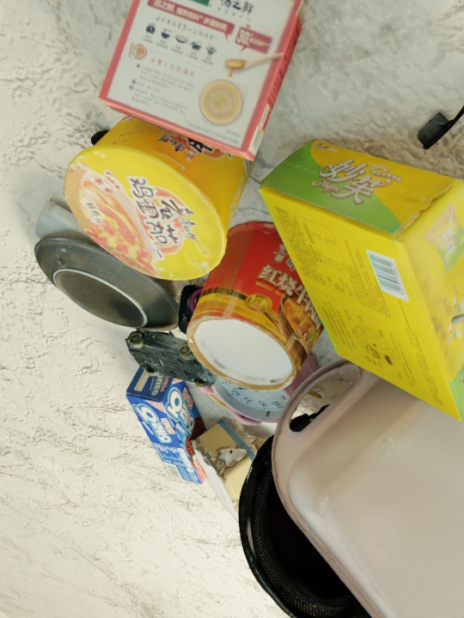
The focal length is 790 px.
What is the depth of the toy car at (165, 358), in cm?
85.8
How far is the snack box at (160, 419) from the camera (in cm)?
105.2
